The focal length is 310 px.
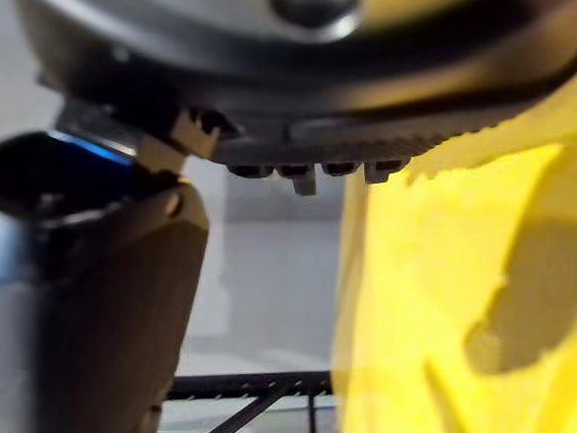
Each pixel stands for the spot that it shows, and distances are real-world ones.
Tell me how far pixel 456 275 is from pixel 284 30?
16.2 cm

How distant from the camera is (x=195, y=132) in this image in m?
0.061

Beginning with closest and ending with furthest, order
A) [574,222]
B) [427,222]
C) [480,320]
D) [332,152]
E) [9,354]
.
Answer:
[9,354]
[332,152]
[574,222]
[480,320]
[427,222]

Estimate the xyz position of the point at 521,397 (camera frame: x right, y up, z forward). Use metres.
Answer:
(0.096, -0.074, 0.118)

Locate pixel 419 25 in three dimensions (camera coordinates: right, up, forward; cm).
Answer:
(1.9, 2.7, 4.5)

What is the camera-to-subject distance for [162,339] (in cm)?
6.4

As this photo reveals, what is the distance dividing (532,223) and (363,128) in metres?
0.106

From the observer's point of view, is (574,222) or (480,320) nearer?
(574,222)

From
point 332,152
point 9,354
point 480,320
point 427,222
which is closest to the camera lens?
point 9,354

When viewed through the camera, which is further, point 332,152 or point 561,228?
point 561,228

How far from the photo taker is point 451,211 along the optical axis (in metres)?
0.170

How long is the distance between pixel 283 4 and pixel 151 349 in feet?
0.217

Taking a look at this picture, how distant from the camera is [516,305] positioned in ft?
0.415

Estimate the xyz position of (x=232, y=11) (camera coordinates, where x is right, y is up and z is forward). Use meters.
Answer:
(-0.008, 0.029, 0.044)

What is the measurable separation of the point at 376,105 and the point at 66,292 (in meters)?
0.057

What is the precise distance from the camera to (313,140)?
0.067m

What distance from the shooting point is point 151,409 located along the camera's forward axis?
67mm

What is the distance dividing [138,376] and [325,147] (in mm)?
63

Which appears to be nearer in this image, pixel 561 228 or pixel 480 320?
pixel 561 228

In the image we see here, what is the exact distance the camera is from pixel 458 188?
16.5 centimetres

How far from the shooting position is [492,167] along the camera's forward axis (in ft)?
0.470

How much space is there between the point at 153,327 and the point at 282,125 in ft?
0.157

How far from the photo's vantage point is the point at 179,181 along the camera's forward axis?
60 mm
